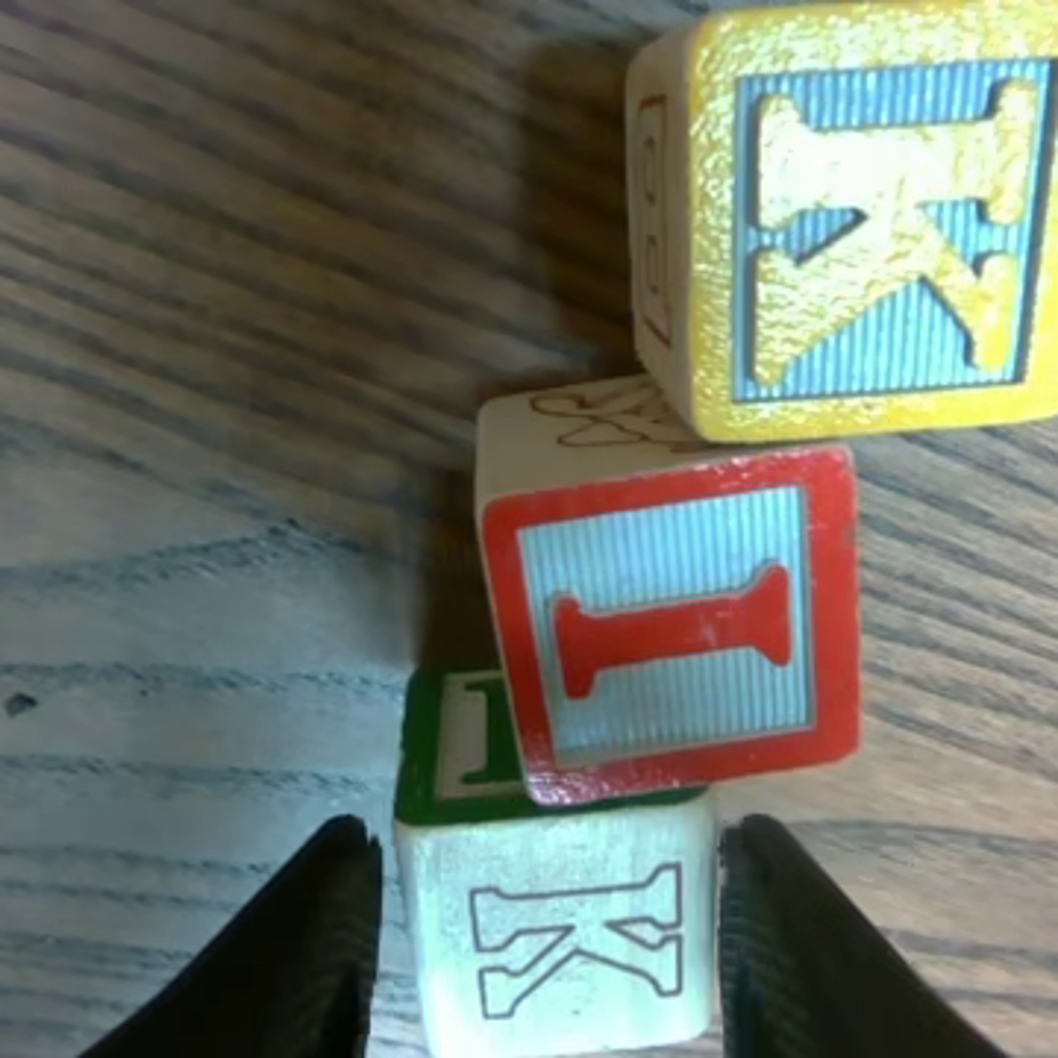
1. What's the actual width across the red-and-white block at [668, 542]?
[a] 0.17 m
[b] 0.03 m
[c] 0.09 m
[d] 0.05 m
b
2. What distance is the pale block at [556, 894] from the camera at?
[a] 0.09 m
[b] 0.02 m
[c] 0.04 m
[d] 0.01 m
a
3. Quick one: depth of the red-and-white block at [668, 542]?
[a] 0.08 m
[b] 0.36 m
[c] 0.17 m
a
